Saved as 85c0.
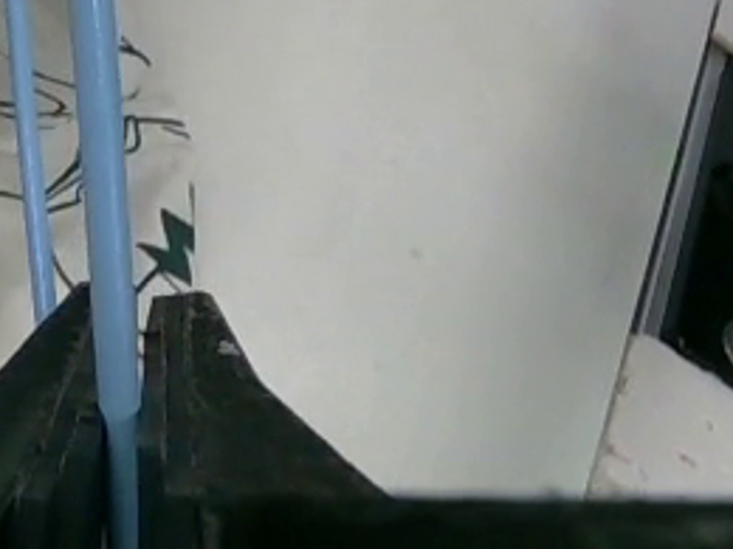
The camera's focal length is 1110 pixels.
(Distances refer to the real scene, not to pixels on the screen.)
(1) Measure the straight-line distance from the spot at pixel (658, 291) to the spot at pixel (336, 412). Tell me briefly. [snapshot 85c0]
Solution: Approximately 17.1 cm.
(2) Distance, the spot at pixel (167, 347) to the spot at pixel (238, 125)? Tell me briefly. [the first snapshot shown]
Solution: Around 32.1 cm.
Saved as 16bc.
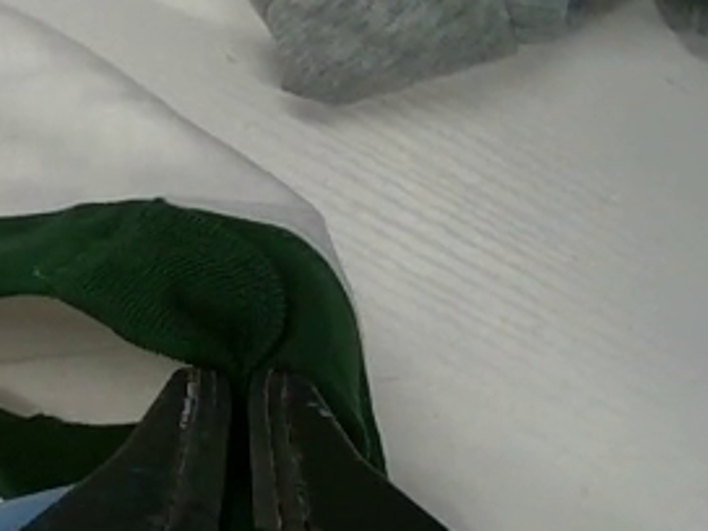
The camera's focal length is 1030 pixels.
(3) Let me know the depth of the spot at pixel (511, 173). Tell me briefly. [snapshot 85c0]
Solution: Around 48.8 cm.
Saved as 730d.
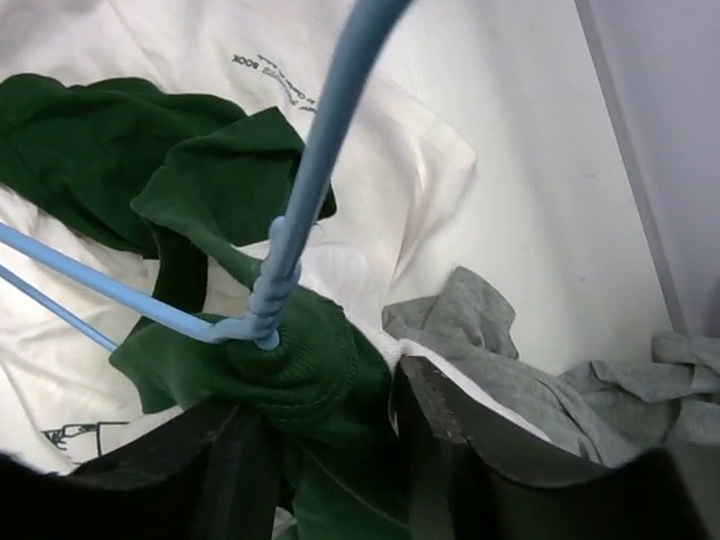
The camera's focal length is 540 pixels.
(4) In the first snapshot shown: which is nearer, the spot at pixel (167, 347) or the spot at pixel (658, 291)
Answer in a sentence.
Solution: That's the spot at pixel (167, 347).
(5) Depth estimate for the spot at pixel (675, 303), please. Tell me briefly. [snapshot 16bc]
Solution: Maybe 28.5 cm.
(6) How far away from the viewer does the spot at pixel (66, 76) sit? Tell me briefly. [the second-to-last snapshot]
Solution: 22.0 cm, roughly.
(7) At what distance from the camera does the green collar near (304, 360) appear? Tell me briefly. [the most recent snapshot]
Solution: About 11.3 cm.
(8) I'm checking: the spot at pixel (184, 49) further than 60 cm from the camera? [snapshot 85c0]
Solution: No.
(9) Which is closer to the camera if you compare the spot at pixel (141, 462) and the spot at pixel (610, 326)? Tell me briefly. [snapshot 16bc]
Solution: Should be the spot at pixel (141, 462).
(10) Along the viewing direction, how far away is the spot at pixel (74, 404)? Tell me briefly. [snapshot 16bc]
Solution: 21.6 cm.
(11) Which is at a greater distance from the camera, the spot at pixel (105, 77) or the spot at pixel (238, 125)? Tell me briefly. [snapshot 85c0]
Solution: Looks like the spot at pixel (238, 125).
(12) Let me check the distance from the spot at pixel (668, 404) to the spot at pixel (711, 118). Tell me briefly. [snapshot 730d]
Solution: Roughly 26.2 cm in a straight line.
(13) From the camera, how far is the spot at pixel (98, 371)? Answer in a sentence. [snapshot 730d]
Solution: It's 35.3 cm away.
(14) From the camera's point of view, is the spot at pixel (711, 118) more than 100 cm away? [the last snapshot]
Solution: No.
